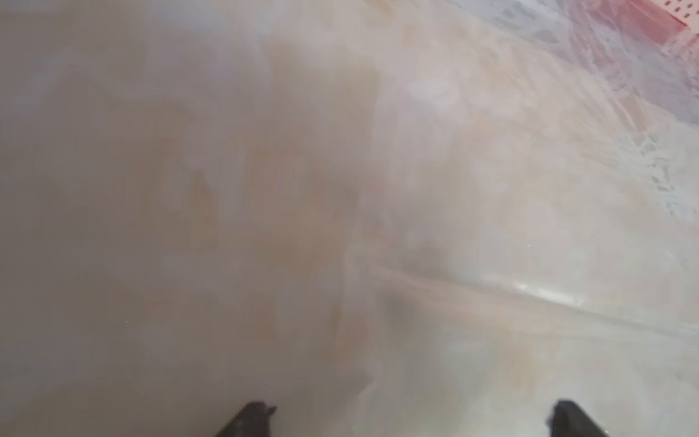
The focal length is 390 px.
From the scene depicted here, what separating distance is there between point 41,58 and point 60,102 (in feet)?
0.04

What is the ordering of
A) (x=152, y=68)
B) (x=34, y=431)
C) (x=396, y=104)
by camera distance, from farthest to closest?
(x=396, y=104)
(x=152, y=68)
(x=34, y=431)

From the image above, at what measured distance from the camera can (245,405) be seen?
0.343 ft

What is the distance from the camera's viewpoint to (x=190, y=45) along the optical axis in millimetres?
118

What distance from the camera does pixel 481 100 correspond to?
151mm

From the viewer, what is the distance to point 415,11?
0.15m

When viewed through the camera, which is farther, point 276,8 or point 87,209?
point 276,8

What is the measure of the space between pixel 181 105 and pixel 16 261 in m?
0.05

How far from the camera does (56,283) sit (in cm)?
9.8

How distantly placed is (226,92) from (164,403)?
3.05 inches

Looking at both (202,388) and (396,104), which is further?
(396,104)

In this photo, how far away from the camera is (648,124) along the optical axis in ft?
0.61

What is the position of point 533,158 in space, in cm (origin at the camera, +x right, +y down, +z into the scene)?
(7.9, -2.4, 15.4)

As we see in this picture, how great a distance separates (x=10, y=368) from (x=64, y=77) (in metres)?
0.06

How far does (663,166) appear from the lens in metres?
0.18

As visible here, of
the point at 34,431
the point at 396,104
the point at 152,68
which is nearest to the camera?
the point at 34,431

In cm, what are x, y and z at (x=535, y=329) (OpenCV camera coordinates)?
(7.0, 3.9, 13.7)

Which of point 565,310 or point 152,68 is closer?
point 152,68

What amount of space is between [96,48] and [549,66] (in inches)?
6.79

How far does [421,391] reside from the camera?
119 mm

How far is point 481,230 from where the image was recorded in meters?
0.14

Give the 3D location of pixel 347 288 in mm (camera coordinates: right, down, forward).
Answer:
(0, 20, 118)

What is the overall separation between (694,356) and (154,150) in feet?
0.77
